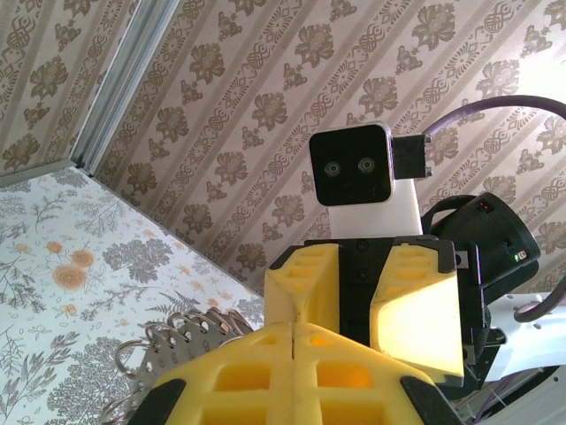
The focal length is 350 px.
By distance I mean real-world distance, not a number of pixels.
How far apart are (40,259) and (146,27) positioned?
0.42 meters

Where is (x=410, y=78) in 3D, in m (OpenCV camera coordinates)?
(0.213, -0.230, 0.584)

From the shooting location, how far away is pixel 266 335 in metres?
0.08

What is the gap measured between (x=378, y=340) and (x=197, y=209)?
2.164 feet

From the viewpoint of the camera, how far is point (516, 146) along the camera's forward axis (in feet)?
1.96

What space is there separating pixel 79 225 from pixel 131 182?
20.1cm

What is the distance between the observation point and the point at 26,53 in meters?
0.44

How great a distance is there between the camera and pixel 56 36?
1.527 feet

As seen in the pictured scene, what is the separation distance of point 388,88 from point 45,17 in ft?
1.67

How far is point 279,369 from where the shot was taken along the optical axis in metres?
0.07

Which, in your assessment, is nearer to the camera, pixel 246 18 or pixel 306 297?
pixel 306 297

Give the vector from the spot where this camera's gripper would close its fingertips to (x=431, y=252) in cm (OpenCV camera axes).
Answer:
(5.8, -1.8, 4.8)

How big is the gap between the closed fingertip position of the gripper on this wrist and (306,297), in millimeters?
21

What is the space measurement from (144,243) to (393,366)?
1.959 feet

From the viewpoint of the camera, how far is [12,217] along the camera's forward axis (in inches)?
18.75

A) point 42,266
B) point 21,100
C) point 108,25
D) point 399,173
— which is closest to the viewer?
point 399,173

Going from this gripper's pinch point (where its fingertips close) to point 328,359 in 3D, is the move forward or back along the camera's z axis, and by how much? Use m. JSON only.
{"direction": "back", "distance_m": 0.023}

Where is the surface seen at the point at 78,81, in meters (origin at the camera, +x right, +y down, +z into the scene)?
(-0.342, -0.217, 0.562)

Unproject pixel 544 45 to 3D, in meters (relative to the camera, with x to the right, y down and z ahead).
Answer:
(0.411, -0.266, 0.543)

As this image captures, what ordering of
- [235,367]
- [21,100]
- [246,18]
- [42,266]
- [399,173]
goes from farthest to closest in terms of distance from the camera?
[246,18] → [21,100] → [42,266] → [399,173] → [235,367]

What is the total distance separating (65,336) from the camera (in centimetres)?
39.7

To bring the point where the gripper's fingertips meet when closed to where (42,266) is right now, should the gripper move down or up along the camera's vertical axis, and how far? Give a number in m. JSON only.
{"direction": "down", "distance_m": 0.035}

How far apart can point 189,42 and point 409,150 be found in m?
0.56

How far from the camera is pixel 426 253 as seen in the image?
14.1 centimetres

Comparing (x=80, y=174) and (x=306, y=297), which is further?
(x=80, y=174)

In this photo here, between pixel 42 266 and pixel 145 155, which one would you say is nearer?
pixel 42 266

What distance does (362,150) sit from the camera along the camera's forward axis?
7.16 inches
